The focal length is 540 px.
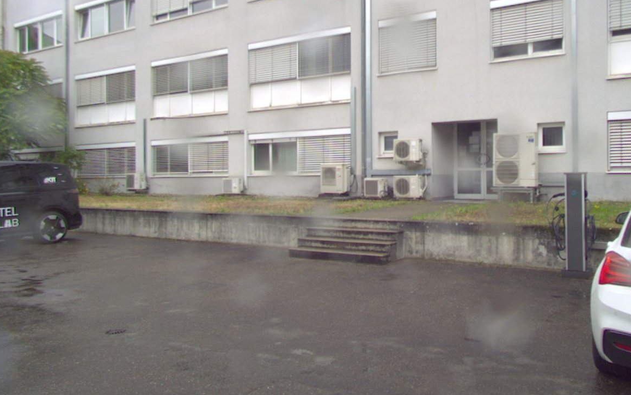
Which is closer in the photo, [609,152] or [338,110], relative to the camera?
[609,152]

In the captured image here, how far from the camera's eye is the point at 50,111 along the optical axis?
22.4m

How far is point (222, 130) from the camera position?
1988cm

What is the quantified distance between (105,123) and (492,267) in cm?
2014

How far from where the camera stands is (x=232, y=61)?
63.8 feet

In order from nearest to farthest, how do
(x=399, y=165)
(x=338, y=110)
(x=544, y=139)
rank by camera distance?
(x=544, y=139)
(x=399, y=165)
(x=338, y=110)

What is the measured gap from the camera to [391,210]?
12256 millimetres

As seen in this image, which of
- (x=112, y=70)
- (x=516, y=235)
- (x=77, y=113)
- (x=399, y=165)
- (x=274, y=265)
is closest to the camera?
(x=516, y=235)

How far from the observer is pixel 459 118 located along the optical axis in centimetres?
1447

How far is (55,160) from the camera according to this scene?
2650 centimetres

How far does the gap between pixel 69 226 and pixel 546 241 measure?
1085 cm

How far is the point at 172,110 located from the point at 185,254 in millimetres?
11896

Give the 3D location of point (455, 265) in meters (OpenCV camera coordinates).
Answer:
(2.31, 1.09, 8.85)

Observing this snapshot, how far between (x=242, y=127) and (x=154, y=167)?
507cm

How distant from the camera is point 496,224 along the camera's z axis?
856 centimetres

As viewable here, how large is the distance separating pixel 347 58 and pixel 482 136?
4.74m

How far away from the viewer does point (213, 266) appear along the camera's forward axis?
9.54m

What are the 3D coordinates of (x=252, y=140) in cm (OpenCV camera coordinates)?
(-215, -191, 1906)

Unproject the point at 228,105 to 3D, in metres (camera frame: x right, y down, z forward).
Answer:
(-3.05, -3.17, 19.58)

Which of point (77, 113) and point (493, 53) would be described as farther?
point (77, 113)

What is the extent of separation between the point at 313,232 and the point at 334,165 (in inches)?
248

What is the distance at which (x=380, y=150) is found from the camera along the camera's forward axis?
16.1 m

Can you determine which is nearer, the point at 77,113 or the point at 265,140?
the point at 265,140
